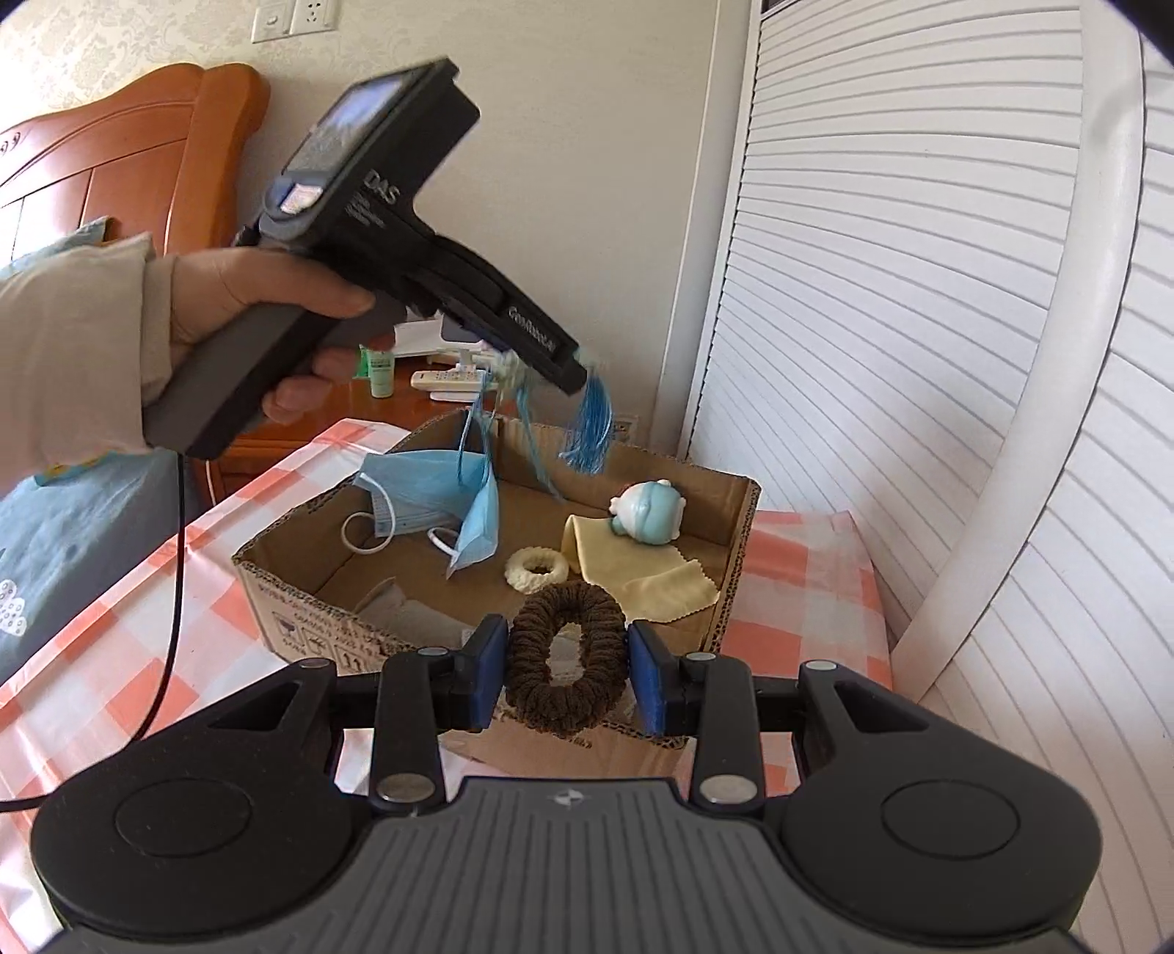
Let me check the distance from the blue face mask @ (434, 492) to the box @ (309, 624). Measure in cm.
Estimated: 14.5 centimetres.
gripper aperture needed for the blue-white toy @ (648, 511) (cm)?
About 5.5 centimetres, judging by the image.
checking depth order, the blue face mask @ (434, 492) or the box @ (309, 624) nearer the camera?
Going with the box.
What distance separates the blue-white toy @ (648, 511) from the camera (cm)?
I'd say 38.7 centimetres.
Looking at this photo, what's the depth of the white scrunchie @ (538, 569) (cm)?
Around 37.1 centimetres.
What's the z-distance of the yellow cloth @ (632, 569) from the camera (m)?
The depth is 0.379 metres.
